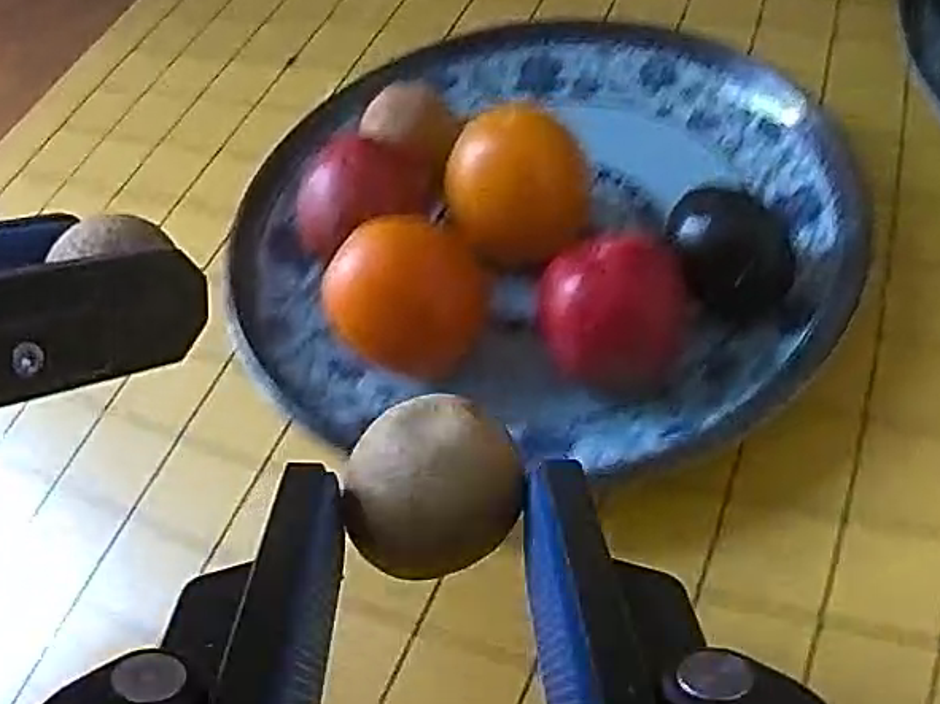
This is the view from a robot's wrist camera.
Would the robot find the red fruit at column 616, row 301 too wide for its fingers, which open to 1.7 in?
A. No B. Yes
A. No
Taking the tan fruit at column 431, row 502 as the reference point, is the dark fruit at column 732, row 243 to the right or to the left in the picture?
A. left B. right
B. right
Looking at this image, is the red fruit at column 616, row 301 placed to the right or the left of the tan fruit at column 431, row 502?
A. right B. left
A. right
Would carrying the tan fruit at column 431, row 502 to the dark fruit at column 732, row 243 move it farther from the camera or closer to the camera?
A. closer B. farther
B. farther
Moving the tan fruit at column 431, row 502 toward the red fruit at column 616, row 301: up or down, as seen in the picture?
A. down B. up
B. up
